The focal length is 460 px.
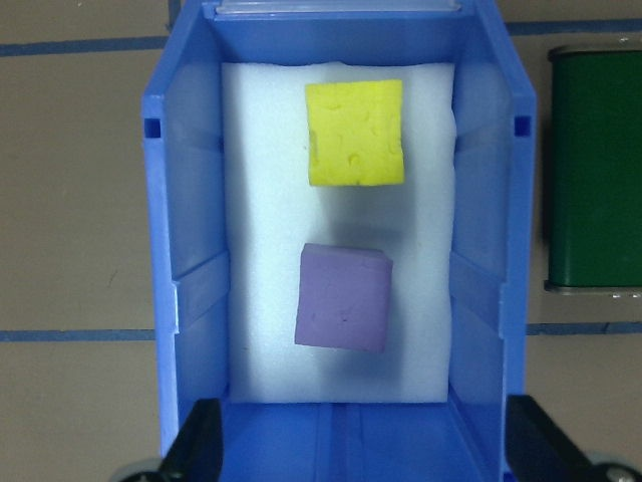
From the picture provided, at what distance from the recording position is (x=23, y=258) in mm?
404

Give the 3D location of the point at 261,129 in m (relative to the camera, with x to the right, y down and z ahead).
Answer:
(-0.047, -0.084, 0.346)

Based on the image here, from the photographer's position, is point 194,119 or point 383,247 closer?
point 194,119

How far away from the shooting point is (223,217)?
0.35 m

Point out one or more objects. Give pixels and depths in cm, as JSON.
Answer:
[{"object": "white foam liner", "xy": [256, 200], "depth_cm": 35.2}]

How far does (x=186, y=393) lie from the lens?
28.1cm

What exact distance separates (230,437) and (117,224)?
0.20m

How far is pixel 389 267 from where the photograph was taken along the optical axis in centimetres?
30.0

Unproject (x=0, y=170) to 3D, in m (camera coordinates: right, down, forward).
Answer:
(-0.277, -0.061, 0.395)

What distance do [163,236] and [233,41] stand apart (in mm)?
151

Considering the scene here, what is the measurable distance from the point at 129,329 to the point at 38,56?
0.789ft

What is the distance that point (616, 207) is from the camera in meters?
0.31

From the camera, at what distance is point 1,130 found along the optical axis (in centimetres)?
39.1

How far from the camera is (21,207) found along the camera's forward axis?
1.309ft

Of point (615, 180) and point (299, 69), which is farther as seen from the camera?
point (299, 69)

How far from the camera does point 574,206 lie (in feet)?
1.01

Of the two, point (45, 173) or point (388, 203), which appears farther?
point (45, 173)

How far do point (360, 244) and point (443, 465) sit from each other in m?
0.16
